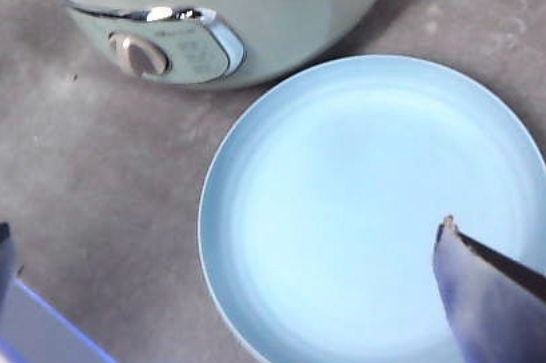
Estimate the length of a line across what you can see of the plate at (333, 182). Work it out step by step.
True span ~ 20.1 cm
Edge pixels: (263, 362), (480, 85)
Apparent span = sqrt((480 - 263)**2 + (362 - 85)**2) = 352 px
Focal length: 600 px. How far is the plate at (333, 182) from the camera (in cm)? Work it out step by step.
Distance from the camera = focal length * true span / apparent span = 600 * 20.1 / 352 = 34.3 cm
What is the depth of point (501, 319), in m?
0.107
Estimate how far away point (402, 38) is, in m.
0.409
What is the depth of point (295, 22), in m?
0.361
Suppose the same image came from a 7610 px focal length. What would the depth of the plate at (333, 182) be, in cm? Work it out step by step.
Distance from the camera = focal length * true span / apparent span = 7610 * 20.1 / 352 = 434.5 cm
